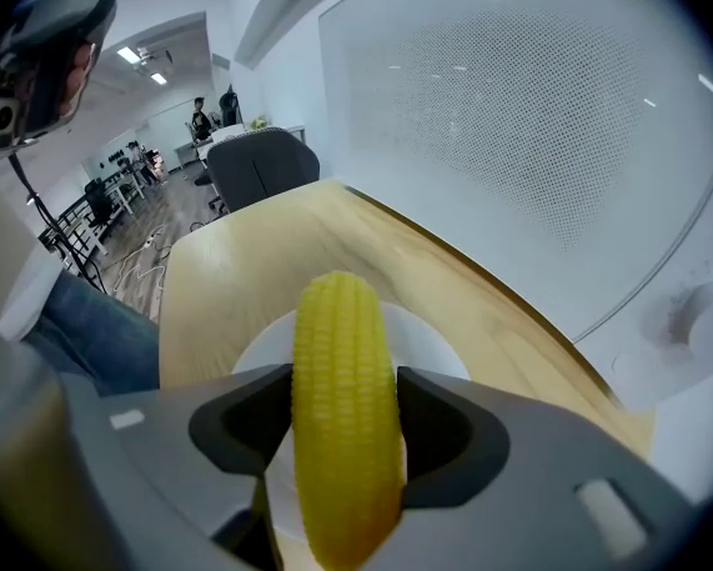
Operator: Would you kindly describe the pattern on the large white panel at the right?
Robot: It has a patch of many small dark dots arranged in a grid-like pattern.
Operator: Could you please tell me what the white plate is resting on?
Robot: The white plate is resting on a wooden table.
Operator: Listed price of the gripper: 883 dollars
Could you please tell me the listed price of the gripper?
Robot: 883 dollars
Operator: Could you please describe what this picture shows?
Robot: A gripper holds a yellow corn cob above a white plate on a wooden table, with an office-like room containing chairs, desks and people in the background.
Operator: What is the depth value of the corn cob at (345, 377)? Give it in inches.
Robot: Its depth is about 3.1 inches.
